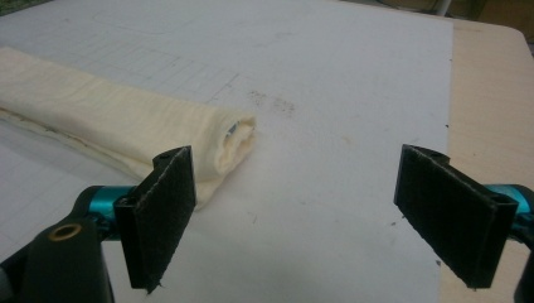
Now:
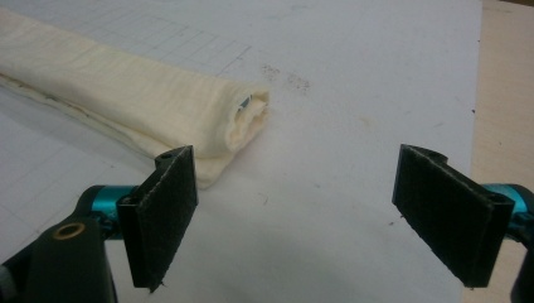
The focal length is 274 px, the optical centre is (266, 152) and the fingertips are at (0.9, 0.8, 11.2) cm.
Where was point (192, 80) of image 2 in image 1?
[183, 108]
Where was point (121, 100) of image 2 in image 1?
[118, 130]
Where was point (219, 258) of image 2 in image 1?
[210, 275]
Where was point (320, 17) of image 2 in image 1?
[303, 42]
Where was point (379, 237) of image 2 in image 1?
[363, 248]
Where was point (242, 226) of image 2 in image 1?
[232, 244]
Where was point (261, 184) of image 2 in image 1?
[250, 204]
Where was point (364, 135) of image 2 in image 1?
[346, 153]
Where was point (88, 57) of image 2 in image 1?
[86, 90]
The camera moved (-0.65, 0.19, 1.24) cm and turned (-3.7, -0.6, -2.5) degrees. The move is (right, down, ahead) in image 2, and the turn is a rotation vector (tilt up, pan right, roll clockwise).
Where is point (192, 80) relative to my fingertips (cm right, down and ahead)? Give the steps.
Match in image 1: (183, 108)
Lens distortion: small
With the camera's turn undone = (183, 108) rotated by (3.7, 0.6, 2.5) degrees = (187, 86)
Disparity in y = 86 - 80 = 6 px, too small to triangulate
Estimated depth: about 20.4 cm
Right of the camera = (x - centre x) * depth / focal length = (192 - 266) * 20.4 / 274 = -5.5 cm
Down from the camera = (y - centre y) * depth / focal length = (80 - 152) * 20.4 / 274 = -5.4 cm
From the fingertips = (right, down, depth) - fingertips = (-5.5, -5.4, 20.4) - (0.9, 0.8, 11.2) = (-6.4, -6.2, 9.2) cm
Between the fingers? no
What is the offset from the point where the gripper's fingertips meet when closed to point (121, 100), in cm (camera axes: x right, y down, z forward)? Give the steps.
Match in image 1: (118, 130)
Lens distortion: small
With the camera's turn undone = (118, 130) rotated by (3.7, 0.6, 2.5) degrees = (122, 106)
Disparity in y = 106 - 100 = 6 px, too small to triangulate
Estimated depth: about 18.0 cm
Right of the camera = (x - centre x) * depth / focal length = (121 - 266) * 18.0 / 274 = -9.5 cm
Down from the camera = (y - centre y) * depth / focal length = (100 - 152) * 18.0 / 274 = -3.4 cm
From the fingertips = (right, down, depth) - fingertips = (-9.5, -3.4, 18.0) - (0.9, 0.8, 11.2) = (-10.4, -4.2, 6.8) cm
Between the fingers? no
